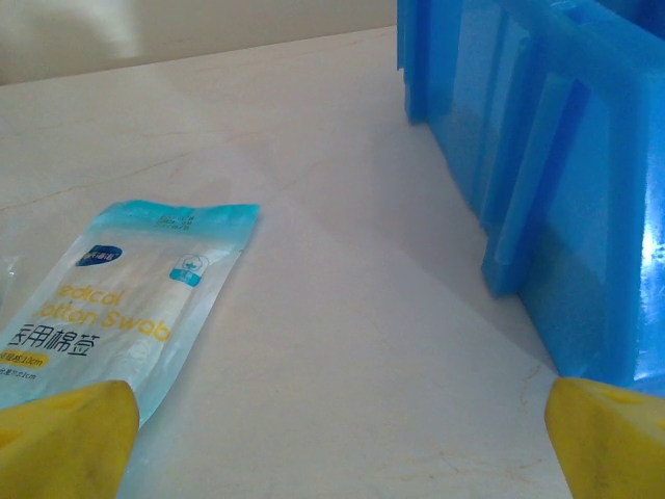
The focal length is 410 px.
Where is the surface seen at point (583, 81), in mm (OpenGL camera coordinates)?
(57, 38, -92)

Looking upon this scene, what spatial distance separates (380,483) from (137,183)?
8.55 inches

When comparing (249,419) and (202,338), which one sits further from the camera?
(202,338)

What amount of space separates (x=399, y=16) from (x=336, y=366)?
191 millimetres

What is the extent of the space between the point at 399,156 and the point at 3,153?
0.284 metres

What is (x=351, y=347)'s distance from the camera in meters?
0.167

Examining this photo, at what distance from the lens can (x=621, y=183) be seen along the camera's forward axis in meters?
0.085

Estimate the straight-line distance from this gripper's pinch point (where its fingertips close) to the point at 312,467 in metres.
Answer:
0.062

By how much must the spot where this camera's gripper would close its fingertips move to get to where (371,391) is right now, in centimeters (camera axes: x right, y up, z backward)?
(1.3, -1.9, -6.1)

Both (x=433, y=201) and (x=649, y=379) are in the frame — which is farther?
(x=433, y=201)

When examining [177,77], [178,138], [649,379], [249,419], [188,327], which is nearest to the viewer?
[649,379]

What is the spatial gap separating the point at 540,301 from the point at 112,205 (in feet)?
0.745

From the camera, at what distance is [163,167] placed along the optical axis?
26.1 centimetres

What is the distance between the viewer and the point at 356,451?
141mm

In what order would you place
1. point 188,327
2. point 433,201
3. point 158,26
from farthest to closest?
point 158,26, point 433,201, point 188,327

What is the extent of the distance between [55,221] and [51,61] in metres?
0.247

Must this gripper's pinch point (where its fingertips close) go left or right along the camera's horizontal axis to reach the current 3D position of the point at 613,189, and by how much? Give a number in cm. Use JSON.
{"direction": "right", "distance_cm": 6.0}

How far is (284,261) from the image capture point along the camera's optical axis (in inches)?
7.88

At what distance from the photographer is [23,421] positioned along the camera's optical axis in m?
0.073

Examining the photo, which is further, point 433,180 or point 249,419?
point 433,180

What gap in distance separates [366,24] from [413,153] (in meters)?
0.223

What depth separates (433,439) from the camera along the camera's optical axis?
141mm

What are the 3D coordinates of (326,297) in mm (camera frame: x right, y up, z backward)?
(-3, -22, -184)

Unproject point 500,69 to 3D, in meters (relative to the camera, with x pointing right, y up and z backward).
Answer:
(0.058, 0.063, -0.141)

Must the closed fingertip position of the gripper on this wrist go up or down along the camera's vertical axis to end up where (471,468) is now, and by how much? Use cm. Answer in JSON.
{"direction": "down", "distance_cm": 3.8}

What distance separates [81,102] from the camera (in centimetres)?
33.4

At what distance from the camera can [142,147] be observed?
0.919 feet
